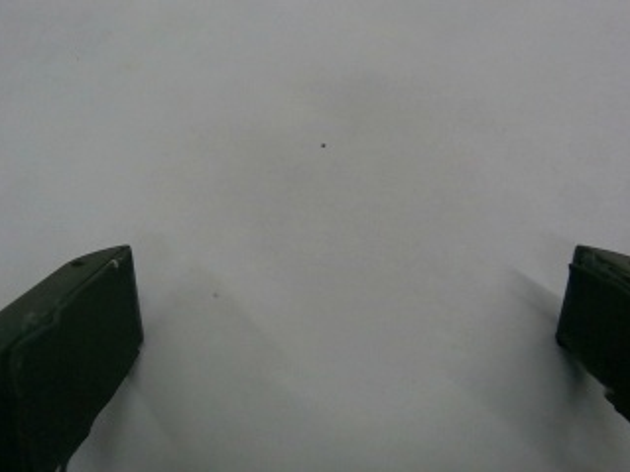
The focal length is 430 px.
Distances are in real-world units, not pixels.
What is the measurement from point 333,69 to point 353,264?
0.211 feet

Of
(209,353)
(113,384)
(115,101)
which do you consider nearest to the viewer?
(113,384)

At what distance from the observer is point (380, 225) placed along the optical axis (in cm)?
10.9

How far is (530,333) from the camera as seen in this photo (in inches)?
3.82

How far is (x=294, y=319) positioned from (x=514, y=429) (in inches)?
2.03

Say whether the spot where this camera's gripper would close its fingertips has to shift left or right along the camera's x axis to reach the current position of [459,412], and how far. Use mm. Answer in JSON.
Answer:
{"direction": "right", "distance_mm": 23}

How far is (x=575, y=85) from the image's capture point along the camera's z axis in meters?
0.129

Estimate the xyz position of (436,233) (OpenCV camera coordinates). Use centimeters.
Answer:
(3.0, -0.1, 10.8)

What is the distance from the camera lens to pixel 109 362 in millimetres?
73

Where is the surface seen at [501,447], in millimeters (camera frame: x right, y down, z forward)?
(38, 43, 87)

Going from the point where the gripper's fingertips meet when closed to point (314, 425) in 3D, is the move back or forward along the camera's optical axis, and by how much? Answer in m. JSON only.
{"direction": "back", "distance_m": 0.024}

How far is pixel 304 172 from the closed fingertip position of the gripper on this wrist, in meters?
0.026

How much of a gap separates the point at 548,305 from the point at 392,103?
0.069m

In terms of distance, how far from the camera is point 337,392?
3.61 inches

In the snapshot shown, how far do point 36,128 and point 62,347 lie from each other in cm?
8.8

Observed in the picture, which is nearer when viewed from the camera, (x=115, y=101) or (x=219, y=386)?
(x=219, y=386)

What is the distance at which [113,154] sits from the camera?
118 mm

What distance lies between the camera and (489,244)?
0.349 feet

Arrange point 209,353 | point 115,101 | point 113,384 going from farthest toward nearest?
point 115,101 → point 209,353 → point 113,384

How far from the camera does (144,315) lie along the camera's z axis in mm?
99

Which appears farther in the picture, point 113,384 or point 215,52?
point 215,52

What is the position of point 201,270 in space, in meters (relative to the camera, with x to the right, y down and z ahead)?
(-0.027, 0.008, 0.103)

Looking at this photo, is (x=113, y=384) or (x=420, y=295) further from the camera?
(x=420, y=295)

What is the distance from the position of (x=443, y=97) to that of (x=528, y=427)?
9.0 centimetres

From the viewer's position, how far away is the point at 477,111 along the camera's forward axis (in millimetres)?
125

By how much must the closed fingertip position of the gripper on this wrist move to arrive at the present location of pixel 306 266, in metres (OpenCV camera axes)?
(-0.010, 0.001, -0.009)

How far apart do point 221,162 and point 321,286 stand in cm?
4.5
